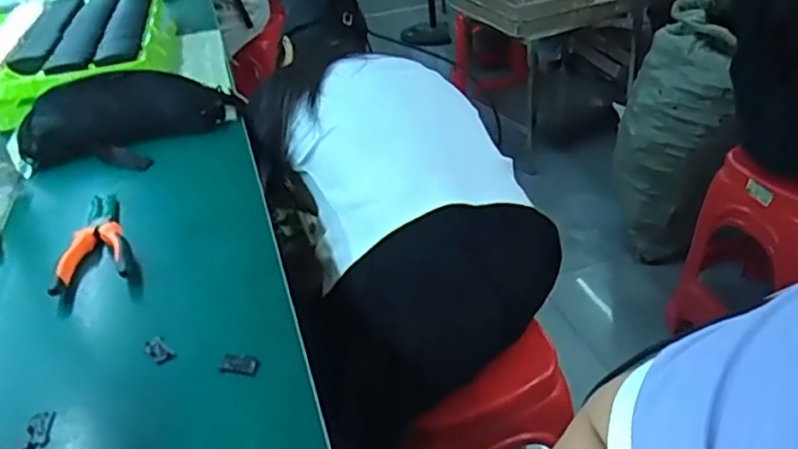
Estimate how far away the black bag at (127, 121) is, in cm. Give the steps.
Opposite edges: (24, 118), (235, 118)
Real size ≈ 31.3 cm
Apparent size = 235 − 24 = 211 px
Focal length ≈ 630 px
Depth = focal length × real size ÷ apparent size = 630 × 31.3 ÷ 211 = 93.5 cm
